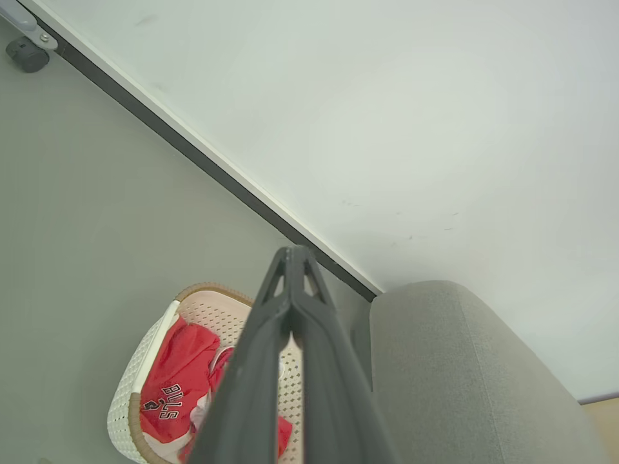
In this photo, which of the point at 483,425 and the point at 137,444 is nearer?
the point at 137,444

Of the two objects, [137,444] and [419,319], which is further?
[419,319]

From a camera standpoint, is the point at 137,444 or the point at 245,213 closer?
the point at 137,444

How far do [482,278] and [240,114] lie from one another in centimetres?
76.8

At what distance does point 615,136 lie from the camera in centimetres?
61.5

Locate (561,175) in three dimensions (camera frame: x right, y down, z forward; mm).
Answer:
(534, -120, 681)

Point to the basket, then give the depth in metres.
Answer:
(145, 365), 0.348 metres

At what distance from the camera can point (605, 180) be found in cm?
67.6

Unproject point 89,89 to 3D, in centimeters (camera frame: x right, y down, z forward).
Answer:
(-43.7, -28.7, 59.4)

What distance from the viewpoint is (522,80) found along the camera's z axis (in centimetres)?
56.9

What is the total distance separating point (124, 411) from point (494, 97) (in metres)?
0.753

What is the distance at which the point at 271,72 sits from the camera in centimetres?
58.7

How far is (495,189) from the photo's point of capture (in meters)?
0.715

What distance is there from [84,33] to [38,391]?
615mm

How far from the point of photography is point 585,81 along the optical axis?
558mm

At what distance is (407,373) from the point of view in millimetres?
637

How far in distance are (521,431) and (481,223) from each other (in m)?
0.443

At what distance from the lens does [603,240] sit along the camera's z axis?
0.777m
